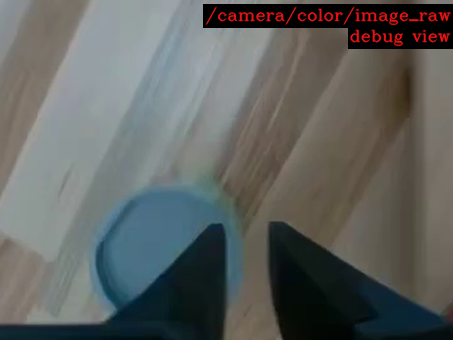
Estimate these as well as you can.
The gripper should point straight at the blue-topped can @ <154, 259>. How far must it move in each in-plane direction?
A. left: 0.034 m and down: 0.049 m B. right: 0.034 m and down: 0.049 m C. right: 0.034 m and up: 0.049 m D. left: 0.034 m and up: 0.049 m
A
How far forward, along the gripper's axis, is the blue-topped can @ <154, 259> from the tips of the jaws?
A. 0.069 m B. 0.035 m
A
